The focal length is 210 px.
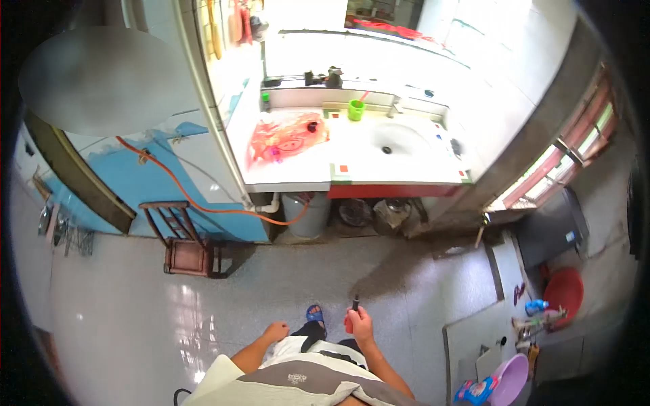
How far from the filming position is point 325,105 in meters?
1.029

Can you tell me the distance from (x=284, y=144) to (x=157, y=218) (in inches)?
32.18

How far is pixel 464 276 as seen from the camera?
139.9 centimetres

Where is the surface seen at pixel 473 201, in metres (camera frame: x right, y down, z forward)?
(0.966, -0.038, 1.125)

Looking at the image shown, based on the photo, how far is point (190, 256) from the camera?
3.285ft

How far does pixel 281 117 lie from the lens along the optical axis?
0.873 metres

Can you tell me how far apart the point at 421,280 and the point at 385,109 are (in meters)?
1.211

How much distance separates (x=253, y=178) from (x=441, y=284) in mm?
1496

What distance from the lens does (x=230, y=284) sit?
3.967 ft

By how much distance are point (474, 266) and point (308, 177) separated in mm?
1641

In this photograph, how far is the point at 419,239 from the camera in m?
1.478

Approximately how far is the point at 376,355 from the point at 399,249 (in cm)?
114.1

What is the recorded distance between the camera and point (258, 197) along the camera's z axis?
0.958 m

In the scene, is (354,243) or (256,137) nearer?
(256,137)

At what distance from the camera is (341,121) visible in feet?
3.314

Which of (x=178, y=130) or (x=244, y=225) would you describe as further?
(x=244, y=225)

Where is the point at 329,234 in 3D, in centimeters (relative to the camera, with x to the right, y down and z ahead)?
(1.9, 18.7, 140.8)

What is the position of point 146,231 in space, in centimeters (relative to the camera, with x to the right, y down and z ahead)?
(-117.2, 16.2, 95.7)

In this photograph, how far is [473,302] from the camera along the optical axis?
125.9 centimetres

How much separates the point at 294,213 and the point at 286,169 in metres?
0.396

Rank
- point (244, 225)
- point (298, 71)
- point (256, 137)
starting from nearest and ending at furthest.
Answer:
point (256, 137) → point (298, 71) → point (244, 225)

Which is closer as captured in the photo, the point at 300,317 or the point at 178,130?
the point at 178,130

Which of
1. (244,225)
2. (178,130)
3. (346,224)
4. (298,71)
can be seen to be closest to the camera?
(178,130)
